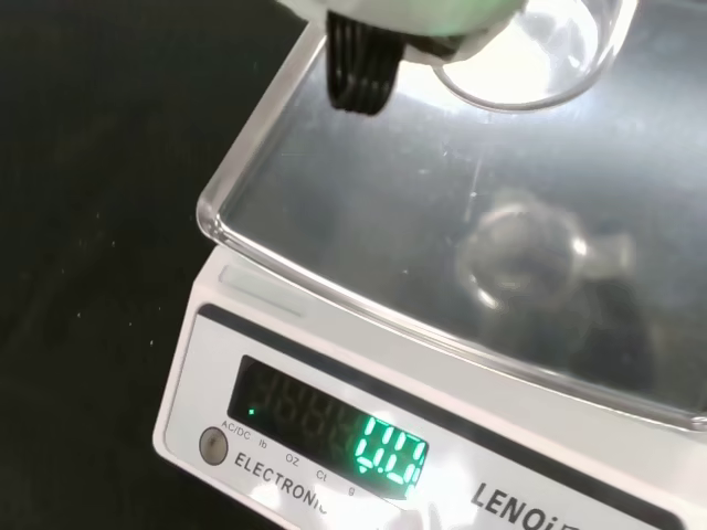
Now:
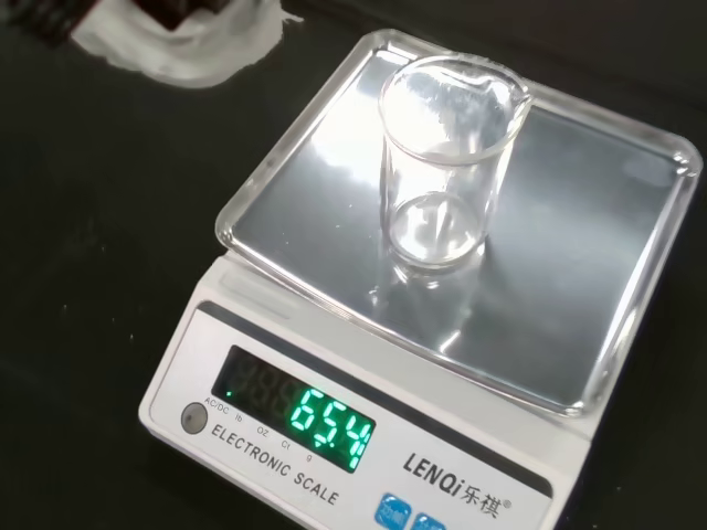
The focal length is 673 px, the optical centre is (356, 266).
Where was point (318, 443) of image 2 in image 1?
[363, 468]
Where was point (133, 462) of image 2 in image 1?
[160, 495]
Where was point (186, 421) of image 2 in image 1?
[206, 449]
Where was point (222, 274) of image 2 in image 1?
[221, 268]
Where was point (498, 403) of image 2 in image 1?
[594, 412]
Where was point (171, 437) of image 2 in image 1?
[191, 470]
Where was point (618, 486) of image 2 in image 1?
out of view
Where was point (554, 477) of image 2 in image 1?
[684, 511]
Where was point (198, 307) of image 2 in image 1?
[198, 312]
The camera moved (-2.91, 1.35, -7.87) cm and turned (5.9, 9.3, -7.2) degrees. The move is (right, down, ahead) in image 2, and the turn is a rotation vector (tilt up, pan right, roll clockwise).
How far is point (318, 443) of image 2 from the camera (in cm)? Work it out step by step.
Match in image 1: (363, 468)
Lens distortion: small
Without the rotation = (363, 468) rotated by (-5.9, -9.3, 7.2) degrees = (220, 542)
Parallax in y = 542 - 443 = 99 px
Pixels from centre = 542 - 266 = 276 px
Depth = (focal length × move down - pixels from centre × move ahead) / parallax = (673 × 1.35 - 276 × (-7.87)) / 99 = (908.55 - (-2172.12)) / 99 = 3080.67 / 99 = 31.1 cm
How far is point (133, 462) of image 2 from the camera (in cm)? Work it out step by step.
Match in image 1: (160, 495)
Lens distortion: small
Without the rotation = (160, 495) rotated by (-5.9, -9.3, 7.2) degrees = (-13, 557)
Parallax in x = -13 - 133 = -146 px
Pixels from centre = -13 - 356 = -369 px
Depth = (focal length × move right - pixels from centre × move ahead) / parallax = (673 × (-2.91) - (-369) × (-7.87)) / (-146) = (-1958.43 - 2904.03) / (-146) = -4862.46 / (-146) = 33.3 cm
